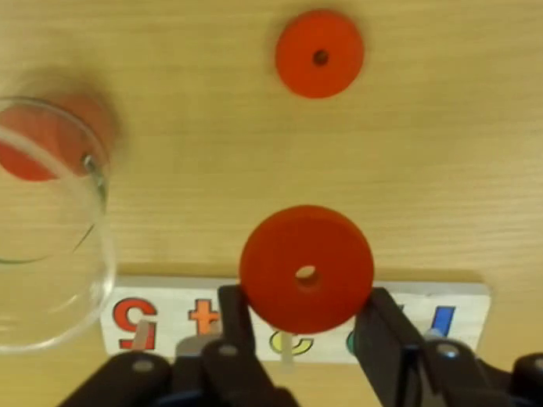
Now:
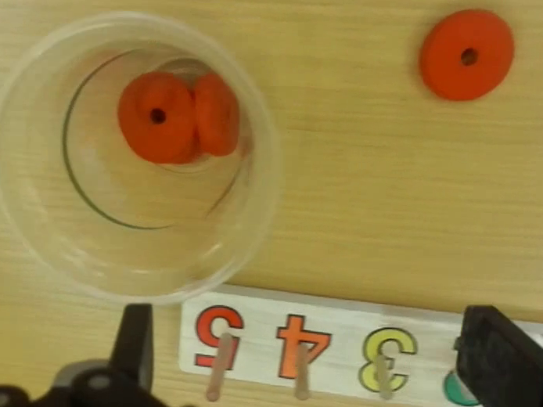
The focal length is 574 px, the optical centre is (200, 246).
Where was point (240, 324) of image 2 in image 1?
[153, 311]
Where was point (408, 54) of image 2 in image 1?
[264, 55]
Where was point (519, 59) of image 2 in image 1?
[371, 52]
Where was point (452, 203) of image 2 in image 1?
[330, 187]
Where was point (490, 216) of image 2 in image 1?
[367, 195]
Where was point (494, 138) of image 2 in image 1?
[359, 125]
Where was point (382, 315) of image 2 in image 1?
hidden
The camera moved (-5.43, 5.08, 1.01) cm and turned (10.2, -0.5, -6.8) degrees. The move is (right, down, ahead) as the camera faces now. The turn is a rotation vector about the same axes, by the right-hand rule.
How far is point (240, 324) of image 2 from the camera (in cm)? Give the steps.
In image 1: (153, 311)
Lens distortion: small
With the camera's turn undone = (153, 311) rotated by (-10.2, 0.5, 6.8) degrees = (143, 411)
Shift in x = 143 - 240 = -97 px
Pixels from centre = 143 - 200 = -57 px
Depth = (focal length × move right - pixels from centre × move ahead) / shift = (574 × (-5.43) - (-57) × 1.01) / (-97) = (-3116.82 - (-57.57)) / (-97) = -3059.25 / (-97) = 31.5 cm
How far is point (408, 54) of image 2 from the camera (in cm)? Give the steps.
In image 1: (264, 55)
Lens distortion: small
With the camera's turn undone = (264, 55) rotated by (-10.2, 0.5, 6.8) degrees = (282, 172)
Shift in x = 282 - 408 = -126 px
Pixels from centre = 282 - 200 = 82 px
Depth = (focal length × move right - pixels from centre × move ahead) / shift = (574 × (-5.43) - 82 × 1.01) / (-126) = (-3116.82 - 82.82) / (-126) = -3199.64 / (-126) = 25.4 cm
